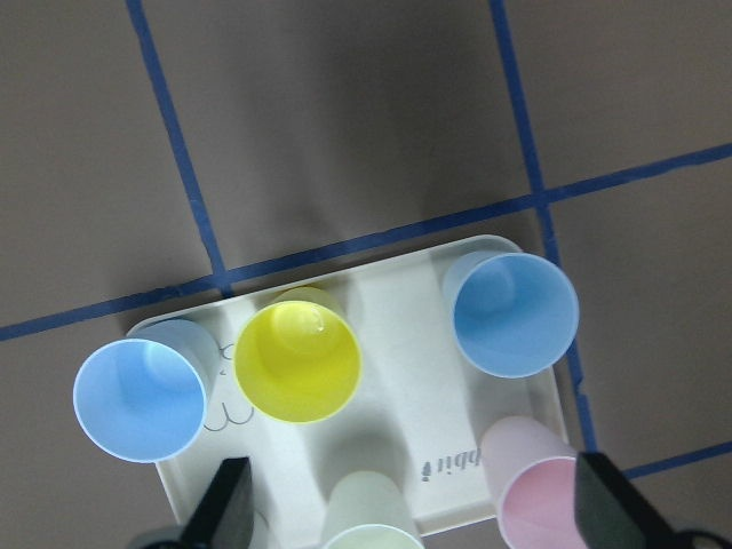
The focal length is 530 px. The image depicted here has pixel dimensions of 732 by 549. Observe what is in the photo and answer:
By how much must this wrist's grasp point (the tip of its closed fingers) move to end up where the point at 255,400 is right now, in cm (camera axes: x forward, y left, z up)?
(14.4, 7.8, -1.5)

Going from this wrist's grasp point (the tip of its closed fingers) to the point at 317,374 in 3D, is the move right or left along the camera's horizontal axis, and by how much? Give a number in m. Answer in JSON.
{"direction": "left", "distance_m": 0.047}

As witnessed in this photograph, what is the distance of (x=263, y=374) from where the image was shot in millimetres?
328

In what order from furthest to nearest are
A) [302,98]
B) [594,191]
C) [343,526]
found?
[594,191] > [302,98] > [343,526]

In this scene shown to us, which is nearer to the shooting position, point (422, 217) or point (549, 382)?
point (422, 217)

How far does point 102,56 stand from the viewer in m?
0.338

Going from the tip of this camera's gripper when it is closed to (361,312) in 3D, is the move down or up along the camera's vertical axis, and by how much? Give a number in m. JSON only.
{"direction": "up", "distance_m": 0.031}

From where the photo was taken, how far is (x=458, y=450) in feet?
1.300

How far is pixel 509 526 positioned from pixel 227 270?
0.812 feet

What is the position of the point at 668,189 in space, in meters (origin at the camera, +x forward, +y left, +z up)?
(0.375, -0.211, 0.060)

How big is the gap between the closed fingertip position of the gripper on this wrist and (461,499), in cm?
27.4

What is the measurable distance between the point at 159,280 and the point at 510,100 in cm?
27.0

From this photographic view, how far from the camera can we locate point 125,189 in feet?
1.160

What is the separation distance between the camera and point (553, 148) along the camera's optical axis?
14.38 inches

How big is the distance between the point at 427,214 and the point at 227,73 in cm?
16.2

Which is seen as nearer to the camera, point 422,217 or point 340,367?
point 340,367

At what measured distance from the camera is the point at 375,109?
0.354m

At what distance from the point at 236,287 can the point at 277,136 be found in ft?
0.351

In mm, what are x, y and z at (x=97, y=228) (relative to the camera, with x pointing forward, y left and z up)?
(357, 185, 31)

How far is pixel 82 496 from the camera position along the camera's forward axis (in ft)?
1.278

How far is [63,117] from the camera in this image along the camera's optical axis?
34.3 cm

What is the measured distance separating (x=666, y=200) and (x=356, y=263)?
0.225 m

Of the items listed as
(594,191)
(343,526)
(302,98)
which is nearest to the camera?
(343,526)

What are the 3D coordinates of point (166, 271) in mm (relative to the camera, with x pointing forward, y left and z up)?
(364, 141, 1)

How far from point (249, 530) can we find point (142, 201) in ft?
0.886

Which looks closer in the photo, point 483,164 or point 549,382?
point 483,164

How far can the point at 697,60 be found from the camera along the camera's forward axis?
36.0cm
